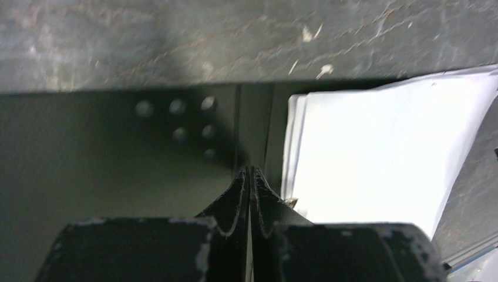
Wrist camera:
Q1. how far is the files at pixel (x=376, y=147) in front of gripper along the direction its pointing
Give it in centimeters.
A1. About 4.3 cm

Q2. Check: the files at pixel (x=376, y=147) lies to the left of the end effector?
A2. No

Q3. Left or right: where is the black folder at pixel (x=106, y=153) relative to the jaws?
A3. Left

